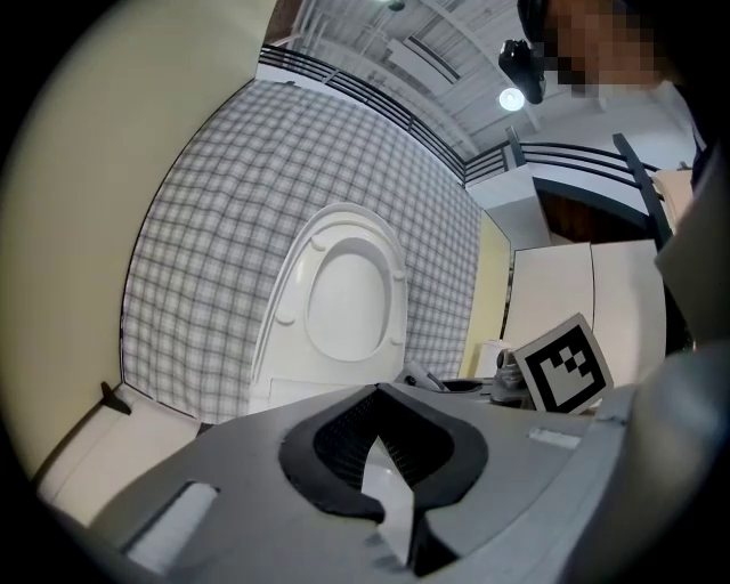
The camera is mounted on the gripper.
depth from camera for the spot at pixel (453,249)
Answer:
From where the picture was taken, the spot at pixel (453,249) is about 41.2 inches away.
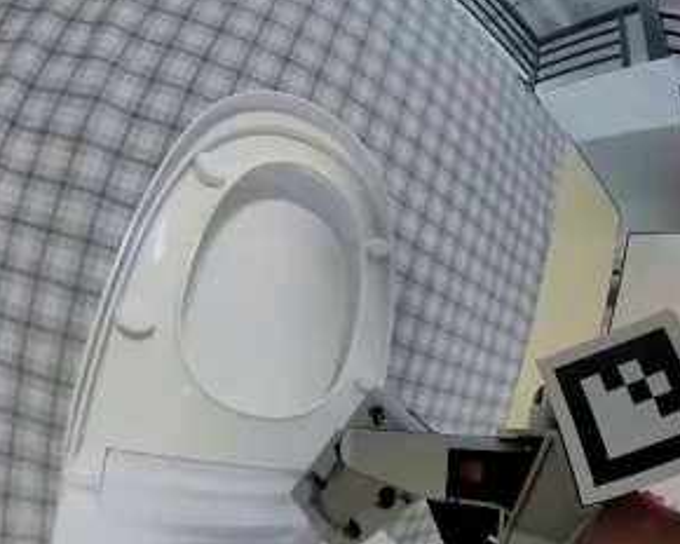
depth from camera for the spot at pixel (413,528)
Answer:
From where the picture was taken, the spot at pixel (413,528) is about 35.5 inches away.
